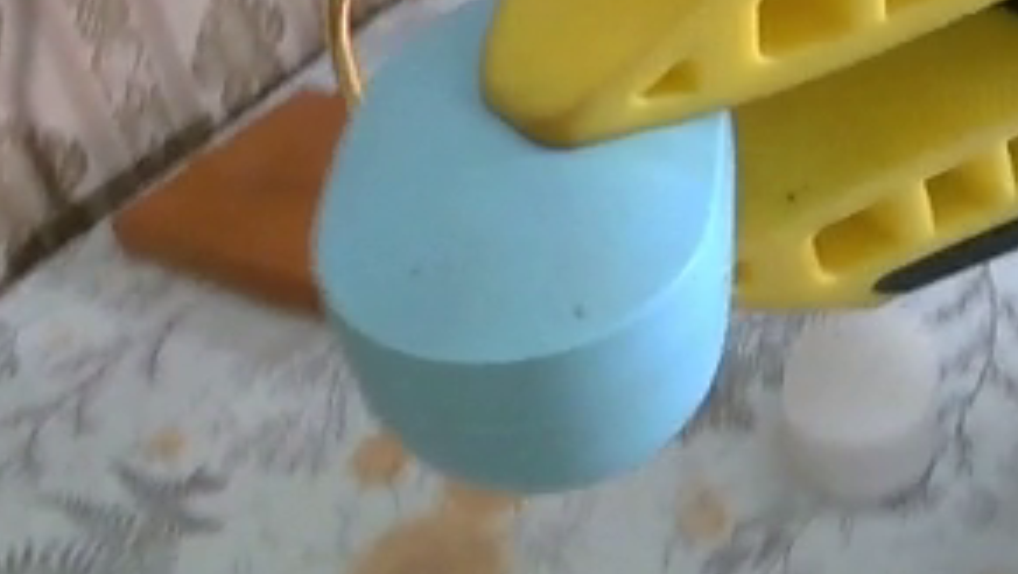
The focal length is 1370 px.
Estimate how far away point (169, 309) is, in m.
0.533
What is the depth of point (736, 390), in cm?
41.4
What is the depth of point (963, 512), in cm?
35.3
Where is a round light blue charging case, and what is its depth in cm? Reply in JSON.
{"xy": [522, 299], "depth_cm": 12.0}
